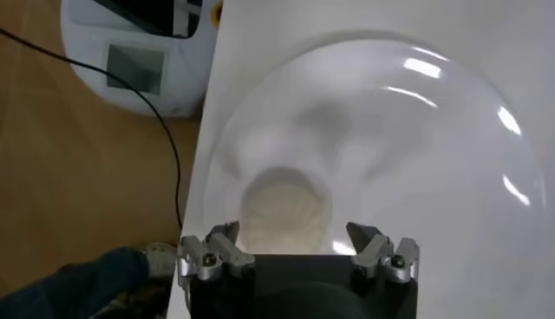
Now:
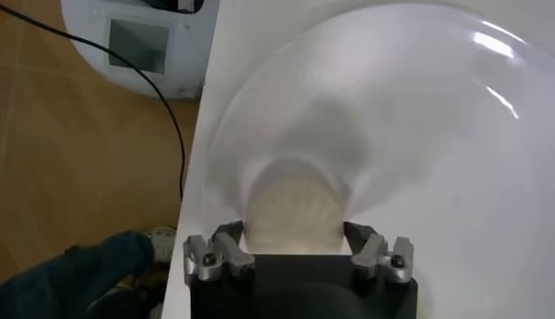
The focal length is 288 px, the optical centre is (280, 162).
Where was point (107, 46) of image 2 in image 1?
[106, 69]
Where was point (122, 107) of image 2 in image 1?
[118, 126]
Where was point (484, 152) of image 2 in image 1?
[441, 157]
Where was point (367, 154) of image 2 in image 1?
[345, 160]
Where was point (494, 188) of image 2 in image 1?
[451, 186]
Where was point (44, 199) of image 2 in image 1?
[38, 219]
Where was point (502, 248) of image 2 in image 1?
[460, 236]
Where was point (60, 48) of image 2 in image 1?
[57, 71]
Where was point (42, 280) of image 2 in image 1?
[41, 296]
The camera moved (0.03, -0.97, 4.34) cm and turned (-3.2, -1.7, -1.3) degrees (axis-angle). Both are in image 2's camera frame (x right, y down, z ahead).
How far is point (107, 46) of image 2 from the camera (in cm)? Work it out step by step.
In image 1: (106, 69)
Lens distortion: small
With the camera's turn undone = (106, 69) rotated by (3.2, 1.7, 1.3) degrees = (116, 49)
Parallax in x = 116 - 107 = 9 px, too small to triangulate
Depth: about 79.2 cm
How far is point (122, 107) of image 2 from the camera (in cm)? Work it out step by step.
In image 1: (118, 126)
Lens distortion: small
With the camera's turn undone = (118, 126) rotated by (3.2, 1.7, 1.3) degrees = (129, 107)
Parallax in x = 129 - 122 = 7 px, too small to triangulate
Depth: about 105.3 cm
